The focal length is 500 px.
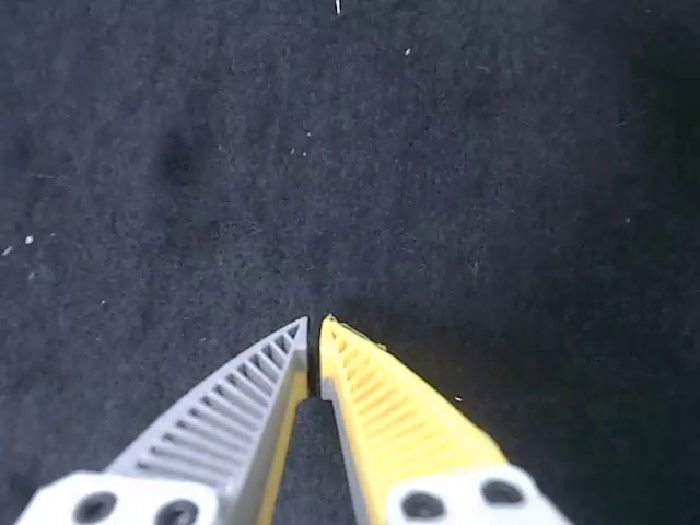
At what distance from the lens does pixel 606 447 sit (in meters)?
0.128

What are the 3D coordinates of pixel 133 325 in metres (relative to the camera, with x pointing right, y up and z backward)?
(-0.058, -0.020, -0.142)

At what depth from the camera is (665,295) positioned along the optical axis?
130mm

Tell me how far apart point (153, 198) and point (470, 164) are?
3.56 inches

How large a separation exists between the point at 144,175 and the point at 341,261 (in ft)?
0.206

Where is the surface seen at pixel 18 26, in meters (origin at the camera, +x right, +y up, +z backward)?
(-0.098, 0.070, -0.152)

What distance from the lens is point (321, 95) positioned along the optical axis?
5.58 inches

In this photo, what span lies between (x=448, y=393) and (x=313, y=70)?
0.097 metres

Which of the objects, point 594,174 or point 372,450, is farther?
point 594,174

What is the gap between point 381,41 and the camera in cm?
14.1

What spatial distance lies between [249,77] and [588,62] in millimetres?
94

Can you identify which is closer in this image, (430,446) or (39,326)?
(430,446)

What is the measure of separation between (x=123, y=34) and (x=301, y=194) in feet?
0.239

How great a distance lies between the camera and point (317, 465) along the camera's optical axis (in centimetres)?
13.5

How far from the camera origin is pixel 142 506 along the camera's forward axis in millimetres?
68

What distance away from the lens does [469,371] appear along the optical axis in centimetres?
13.3

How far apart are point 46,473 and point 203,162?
0.325 feet

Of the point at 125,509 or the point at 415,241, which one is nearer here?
the point at 125,509

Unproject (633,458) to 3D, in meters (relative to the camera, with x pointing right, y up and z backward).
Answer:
(0.076, -0.052, -0.128)

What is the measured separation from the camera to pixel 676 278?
13.0 cm

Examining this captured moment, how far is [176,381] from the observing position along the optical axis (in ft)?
0.458
